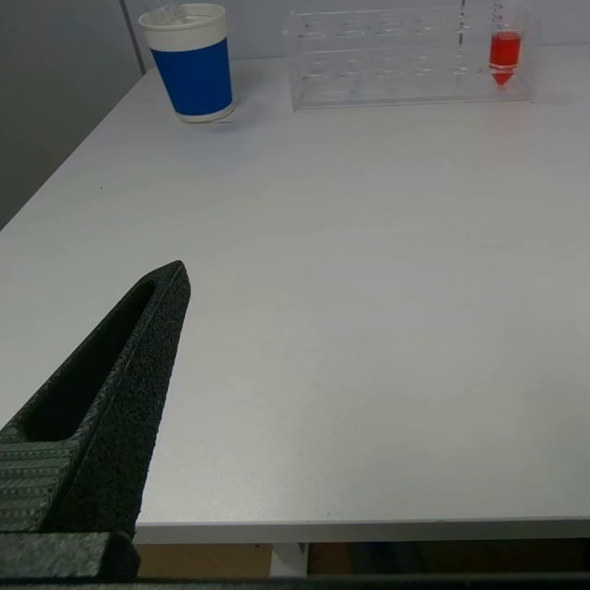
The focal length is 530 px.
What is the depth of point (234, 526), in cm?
21.6
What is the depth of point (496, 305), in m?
0.305
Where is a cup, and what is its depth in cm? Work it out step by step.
Position in the image: (189, 38)
Edges: (157, 66), (229, 60)
Span in the image = sqrt((229 - 157)^2 + (66 - 60)^2) = 72 px
True span ≈ 6.6 cm
Depth = focal length * true span / span in the image = 530 * 6.6 / 72 = 48.6 cm
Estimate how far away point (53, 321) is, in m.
0.313
